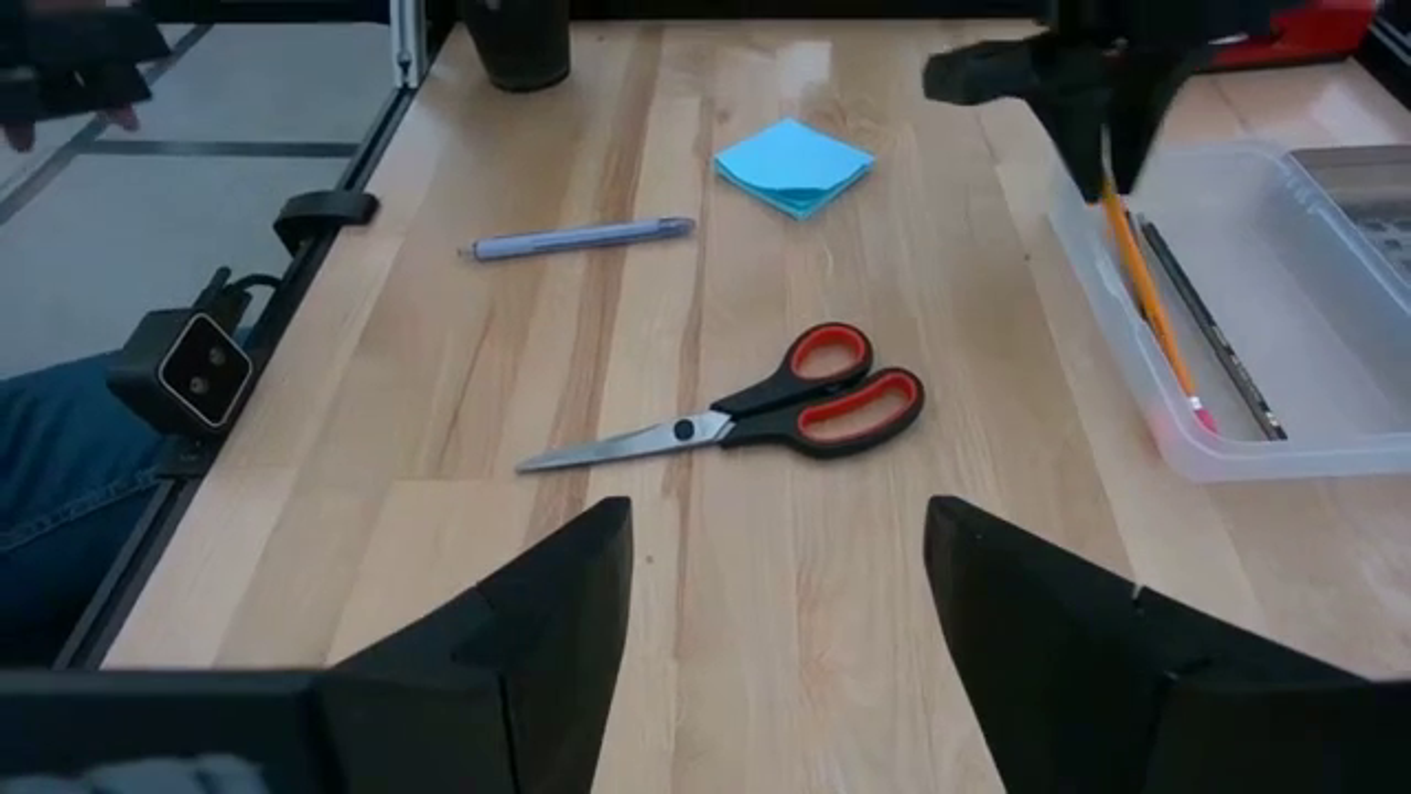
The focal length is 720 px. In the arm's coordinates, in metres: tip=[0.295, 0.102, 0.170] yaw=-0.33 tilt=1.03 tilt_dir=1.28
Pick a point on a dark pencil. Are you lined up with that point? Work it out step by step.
Dark pencil: at (1213, 331)
Spot straight below the gripper: (766, 775)
Error right in the image: about 0.239 m
Error up in the image: about 0.203 m
Image right, in the arm's axes = (cos(yaw), sin(yaw)) = (cos(-0.33), sin(-0.33)) = (0.946, -0.324)
Image up, in the arm's axes = (-sin(yaw), cos(yaw)) = (0.324, 0.946)
Move = error right * image right + error up * image up = 0.239 * (0.946, -0.324) + 0.203 * (0.324, 0.946) = (0.292, 0.115) m
New position = tip + move = (0.295, 0.102) + (0.292, 0.115) = (0.587, 0.217) m
Distance to move = sqrt(0.292^2 + 0.115^2) = 0.314 m
Lined up (within 0.02 m)? 0.314 >= 0.02, so no
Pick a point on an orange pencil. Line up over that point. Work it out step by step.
Orange pencil: at (1158, 309)
Spot straight below the gripper: (766, 775)
Error right in the image: about 0.209 m
Error up in the image: about 0.210 m
Image right, in the arm's axes = (cos(yaw), sin(yaw)) = (cos(-0.33), sin(-0.33)) = (0.946, -0.324)
Image up, in the arm's axes = (-sin(yaw), cos(yaw)) = (0.324, 0.946)
Move = error right * image right + error up * image up = 0.209 * (0.946, -0.324) + 0.210 * (0.324, 0.946) = (0.266, 0.131) m
New position = tip + move = (0.295, 0.102) + (0.266, 0.131) = (0.561, 0.233) m
Distance to move = sqrt(0.266^2 + 0.131^2) = 0.297 m
Lined up already (within 0.02 m)? 0.297 >= 0.02, so no
